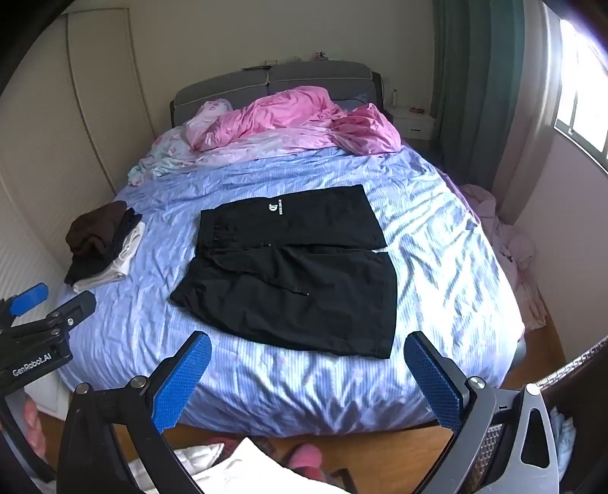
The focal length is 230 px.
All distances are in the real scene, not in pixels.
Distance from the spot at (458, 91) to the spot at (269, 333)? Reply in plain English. The distance is about 2.084 metres.
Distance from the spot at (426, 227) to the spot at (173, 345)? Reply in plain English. The distance is about 0.731 metres.
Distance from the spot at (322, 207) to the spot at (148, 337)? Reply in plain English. The distance is about 0.605 metres.
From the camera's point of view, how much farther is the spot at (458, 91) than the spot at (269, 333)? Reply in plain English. by 0.732 metres
